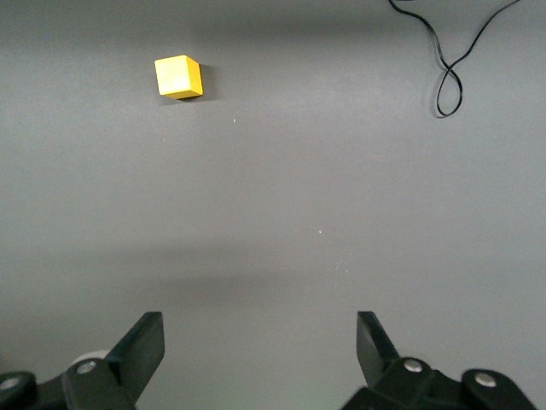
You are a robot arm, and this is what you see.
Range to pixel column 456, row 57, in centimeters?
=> 51.2 cm
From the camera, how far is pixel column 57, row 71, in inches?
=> 20.8 in
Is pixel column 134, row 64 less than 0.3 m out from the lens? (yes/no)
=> No
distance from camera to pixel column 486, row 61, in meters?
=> 0.512 m
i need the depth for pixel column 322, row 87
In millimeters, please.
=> 524 mm
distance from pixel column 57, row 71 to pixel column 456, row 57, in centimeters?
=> 63.6 cm
